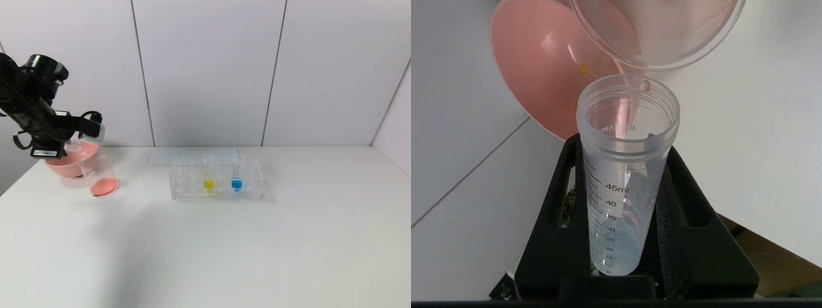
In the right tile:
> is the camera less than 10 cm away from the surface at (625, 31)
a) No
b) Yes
a
